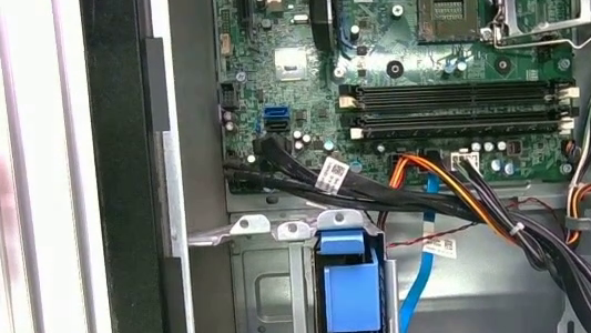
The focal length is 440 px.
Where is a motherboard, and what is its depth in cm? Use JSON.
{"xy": [368, 62], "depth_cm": 30.0}
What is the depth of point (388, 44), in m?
0.300
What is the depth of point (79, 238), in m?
0.324
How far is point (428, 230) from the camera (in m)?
0.266
